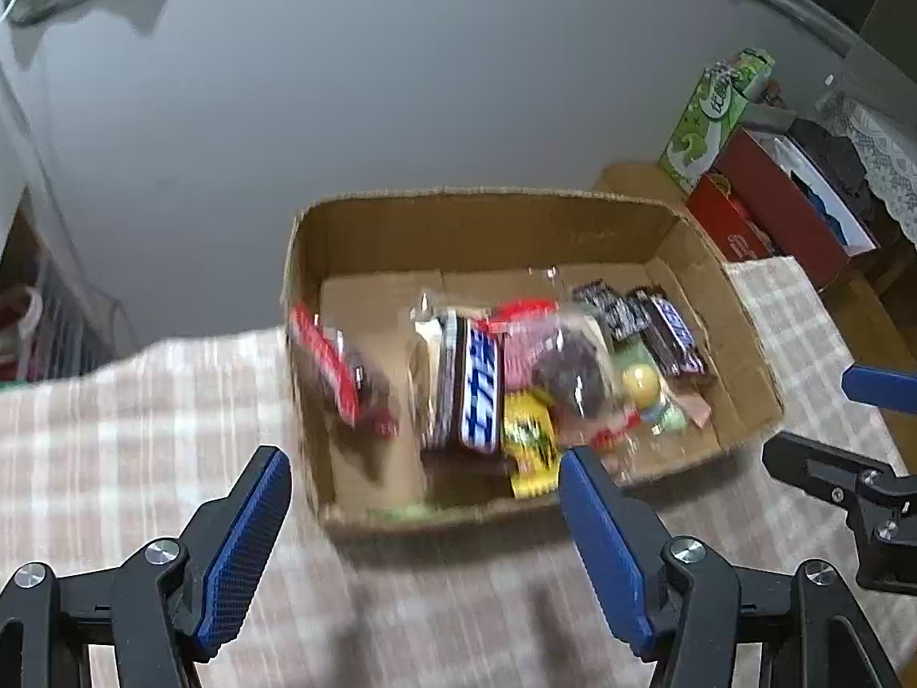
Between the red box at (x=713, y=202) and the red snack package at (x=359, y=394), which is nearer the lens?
The red snack package.
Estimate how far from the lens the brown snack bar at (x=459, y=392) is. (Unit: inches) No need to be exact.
Approximately 8 inches.
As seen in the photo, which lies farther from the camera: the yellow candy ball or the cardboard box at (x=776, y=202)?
The cardboard box.
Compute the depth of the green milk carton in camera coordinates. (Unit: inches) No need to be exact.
Approximately 27 inches.
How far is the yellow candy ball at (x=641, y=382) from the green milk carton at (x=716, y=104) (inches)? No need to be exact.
Approximately 29 inches.
